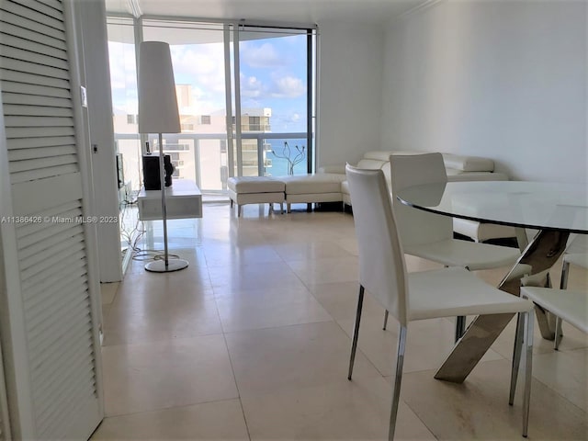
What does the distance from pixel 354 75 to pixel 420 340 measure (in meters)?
5.11

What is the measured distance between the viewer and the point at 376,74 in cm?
665

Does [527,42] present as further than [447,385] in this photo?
Yes

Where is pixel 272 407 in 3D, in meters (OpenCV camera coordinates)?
(-0.08, 0.68, 1.68)

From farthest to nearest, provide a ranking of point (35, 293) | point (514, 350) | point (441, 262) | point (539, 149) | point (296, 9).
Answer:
point (296, 9), point (539, 149), point (441, 262), point (514, 350), point (35, 293)

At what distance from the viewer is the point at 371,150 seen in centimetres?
683

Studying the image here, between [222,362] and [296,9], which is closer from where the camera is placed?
[222,362]

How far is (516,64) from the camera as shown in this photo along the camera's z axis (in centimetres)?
403

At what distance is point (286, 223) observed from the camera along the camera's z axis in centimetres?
509

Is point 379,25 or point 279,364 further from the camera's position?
point 379,25

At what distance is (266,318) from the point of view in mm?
2484

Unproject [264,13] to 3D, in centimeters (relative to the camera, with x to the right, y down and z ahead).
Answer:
(-38, -264, 586)

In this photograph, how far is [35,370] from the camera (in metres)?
1.16

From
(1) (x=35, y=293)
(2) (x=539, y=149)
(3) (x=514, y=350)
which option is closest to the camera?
(1) (x=35, y=293)

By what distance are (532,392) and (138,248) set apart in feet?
10.4

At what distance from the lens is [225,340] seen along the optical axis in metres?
2.22

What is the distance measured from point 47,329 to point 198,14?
553 cm

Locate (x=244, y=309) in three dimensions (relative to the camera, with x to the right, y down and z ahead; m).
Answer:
(-0.28, 0.50, 2.61)

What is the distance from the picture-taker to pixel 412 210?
229 centimetres

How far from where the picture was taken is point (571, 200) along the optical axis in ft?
6.33

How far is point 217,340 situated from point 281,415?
0.68 m

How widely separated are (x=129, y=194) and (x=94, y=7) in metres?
1.68

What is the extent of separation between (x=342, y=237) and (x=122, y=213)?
200 centimetres
